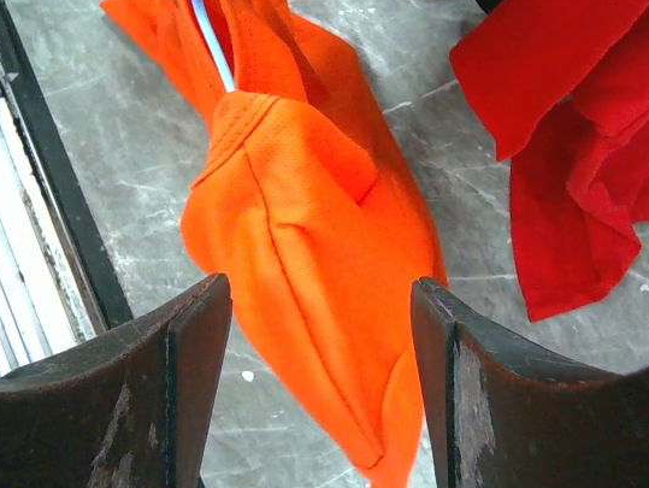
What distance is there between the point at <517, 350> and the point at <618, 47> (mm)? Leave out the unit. 179
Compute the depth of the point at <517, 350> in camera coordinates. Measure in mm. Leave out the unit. 85
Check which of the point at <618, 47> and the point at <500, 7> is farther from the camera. point at <500, 7>
